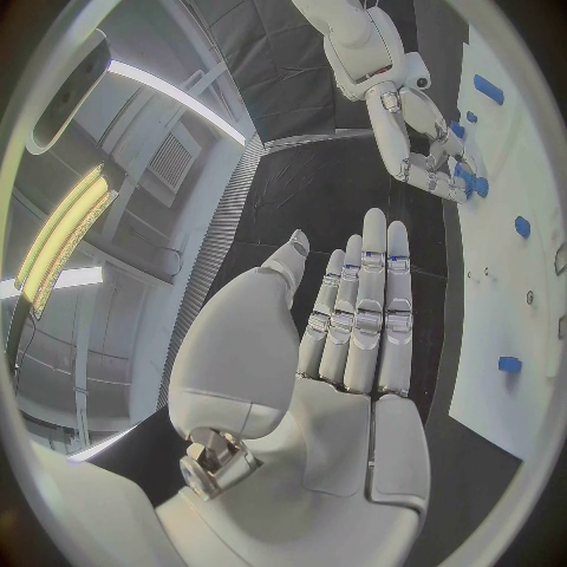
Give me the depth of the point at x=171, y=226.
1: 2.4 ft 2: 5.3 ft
2: 5.3 ft
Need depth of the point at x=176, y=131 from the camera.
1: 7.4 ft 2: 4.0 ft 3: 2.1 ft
2: 4.0 ft
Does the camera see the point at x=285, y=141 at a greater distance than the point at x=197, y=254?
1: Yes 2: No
2: No
